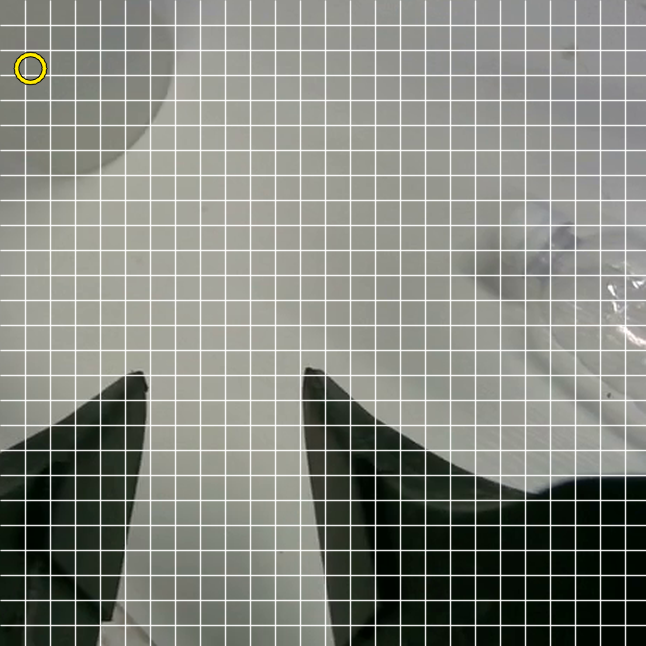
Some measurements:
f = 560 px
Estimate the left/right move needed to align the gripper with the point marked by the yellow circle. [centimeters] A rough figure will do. left by 12 cm
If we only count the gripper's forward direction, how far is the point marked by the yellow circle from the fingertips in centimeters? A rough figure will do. 25 cm
